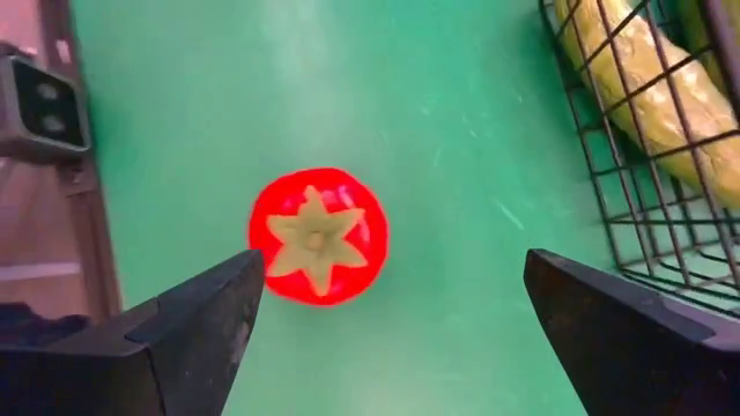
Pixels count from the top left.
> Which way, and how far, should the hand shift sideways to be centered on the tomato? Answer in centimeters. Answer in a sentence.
Measured left/right from the fingertips, the tomato sits 3.4 cm to the left.
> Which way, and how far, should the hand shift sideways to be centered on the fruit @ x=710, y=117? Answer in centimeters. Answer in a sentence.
Measured left/right from the fingertips, the fruit @ x=710, y=117 sits 16.7 cm to the right.
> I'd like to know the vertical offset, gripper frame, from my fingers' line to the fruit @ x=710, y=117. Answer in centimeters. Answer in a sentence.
On the wrist cam picture, the fruit @ x=710, y=117 is away from where the fingers aim, vertically, by 3.2 cm up.
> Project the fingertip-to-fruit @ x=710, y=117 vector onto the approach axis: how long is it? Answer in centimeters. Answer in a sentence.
Ignoring sideways offset, the fruit @ x=710, y=117 is ahead of the fingertips along the tool axis by 10.3 cm.
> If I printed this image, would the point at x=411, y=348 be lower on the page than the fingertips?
Yes.
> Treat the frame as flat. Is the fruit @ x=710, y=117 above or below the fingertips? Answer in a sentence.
In the frame, the fruit @ x=710, y=117 is above the fingertips.
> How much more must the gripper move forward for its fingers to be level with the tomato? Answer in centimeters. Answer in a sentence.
The forward offset of the tomato from the gripper's fingertips along the gripper's pointing direction is 5.8 cm.
